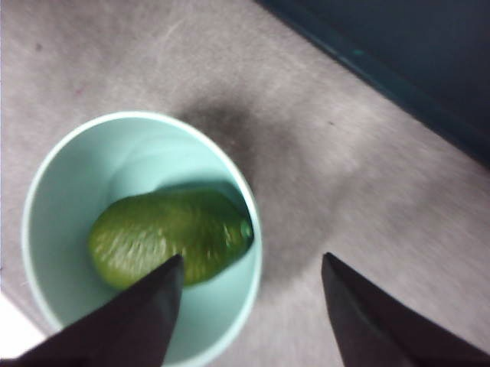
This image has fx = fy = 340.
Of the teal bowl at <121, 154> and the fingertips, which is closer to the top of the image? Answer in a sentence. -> The teal bowl at <121, 154> is closer to the top edge than the fingertips.
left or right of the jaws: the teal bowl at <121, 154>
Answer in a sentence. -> Measured against the claw, the teal bowl at <121, 154> lies left.
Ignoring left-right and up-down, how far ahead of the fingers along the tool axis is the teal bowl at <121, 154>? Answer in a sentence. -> For the fingertips to be even with the teal bowl at <121, 154>, the arm must advance 3.1 in.
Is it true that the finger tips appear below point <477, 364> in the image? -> No.
